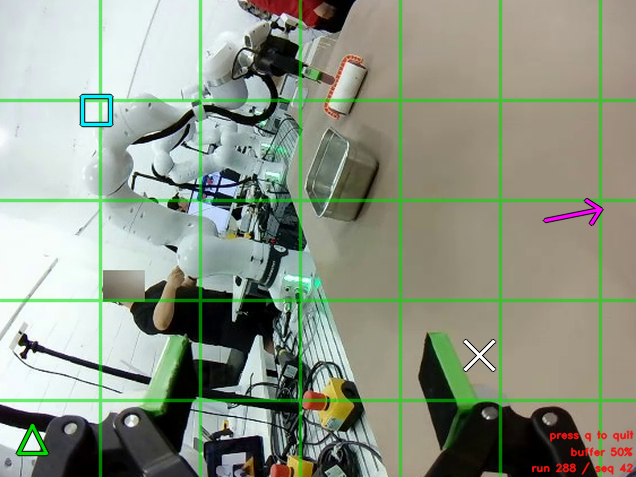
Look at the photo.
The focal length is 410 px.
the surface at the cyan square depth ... 411.8 cm.
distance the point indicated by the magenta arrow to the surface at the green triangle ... 319.3 cm.
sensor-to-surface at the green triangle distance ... 209.3 cm.
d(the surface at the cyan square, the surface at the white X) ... 493.9 cm.
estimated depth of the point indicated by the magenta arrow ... 22.8 cm.
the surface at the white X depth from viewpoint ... 30.6 cm.
